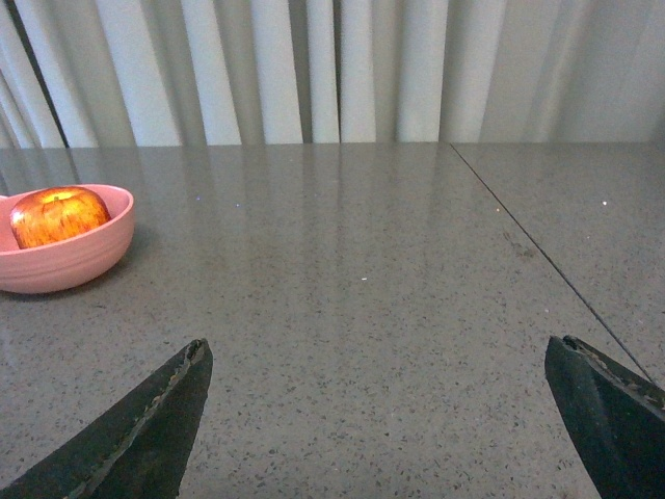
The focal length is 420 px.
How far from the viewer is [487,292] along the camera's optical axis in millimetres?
331

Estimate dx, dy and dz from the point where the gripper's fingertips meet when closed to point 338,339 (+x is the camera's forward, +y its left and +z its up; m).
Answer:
(0.185, 0.004, -0.036)

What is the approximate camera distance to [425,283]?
1.128 feet

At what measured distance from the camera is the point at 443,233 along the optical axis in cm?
42.0

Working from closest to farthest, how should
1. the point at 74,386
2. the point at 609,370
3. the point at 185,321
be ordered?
the point at 609,370
the point at 74,386
the point at 185,321

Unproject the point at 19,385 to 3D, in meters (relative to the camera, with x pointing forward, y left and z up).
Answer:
(0.252, 0.193, -0.080)

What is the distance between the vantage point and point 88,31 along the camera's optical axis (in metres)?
0.63

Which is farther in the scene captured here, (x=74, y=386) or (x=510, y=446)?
(x=74, y=386)

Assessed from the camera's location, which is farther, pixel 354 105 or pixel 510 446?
pixel 354 105

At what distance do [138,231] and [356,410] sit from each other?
31.6 cm

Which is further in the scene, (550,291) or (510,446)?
(550,291)

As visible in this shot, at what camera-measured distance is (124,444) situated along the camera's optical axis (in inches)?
2.58

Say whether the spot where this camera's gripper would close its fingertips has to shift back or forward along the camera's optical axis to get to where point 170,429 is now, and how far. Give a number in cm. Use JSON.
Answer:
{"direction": "back", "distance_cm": 2.1}

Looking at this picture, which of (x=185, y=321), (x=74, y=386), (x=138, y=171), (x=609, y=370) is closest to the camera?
(x=609, y=370)

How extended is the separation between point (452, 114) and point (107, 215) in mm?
574

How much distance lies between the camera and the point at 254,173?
0.58 meters

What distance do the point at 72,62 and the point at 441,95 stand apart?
604mm

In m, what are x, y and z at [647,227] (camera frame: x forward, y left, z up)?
(0.429, -0.329, 0.029)

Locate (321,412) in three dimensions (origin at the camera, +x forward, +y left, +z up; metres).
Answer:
(0.233, 0.007, -0.089)

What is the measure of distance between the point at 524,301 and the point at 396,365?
127 mm

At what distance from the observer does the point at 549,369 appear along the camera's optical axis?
3.92 inches

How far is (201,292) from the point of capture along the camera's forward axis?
336 mm

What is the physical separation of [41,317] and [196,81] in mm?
480

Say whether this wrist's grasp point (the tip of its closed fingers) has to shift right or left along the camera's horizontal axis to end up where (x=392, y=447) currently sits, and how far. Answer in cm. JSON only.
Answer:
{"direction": "right", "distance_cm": 2.3}

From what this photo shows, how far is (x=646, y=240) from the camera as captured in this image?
0.40 meters

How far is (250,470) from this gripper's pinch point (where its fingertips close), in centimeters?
14.2
